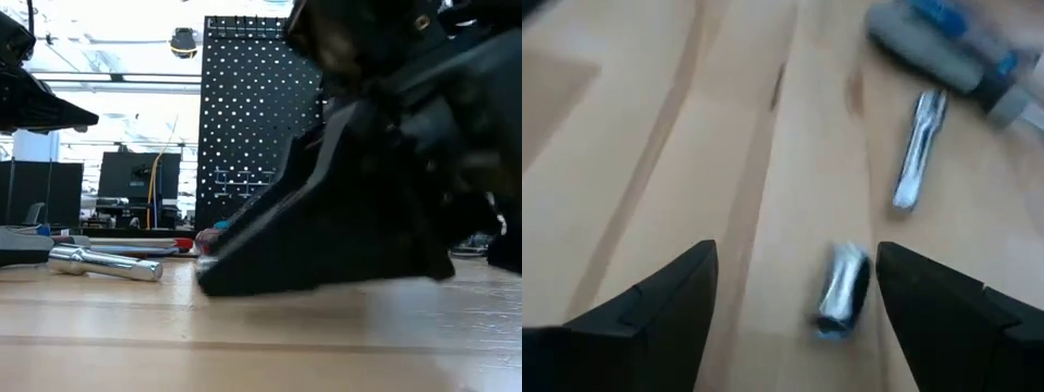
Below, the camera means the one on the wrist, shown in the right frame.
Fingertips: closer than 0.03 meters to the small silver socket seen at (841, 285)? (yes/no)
yes

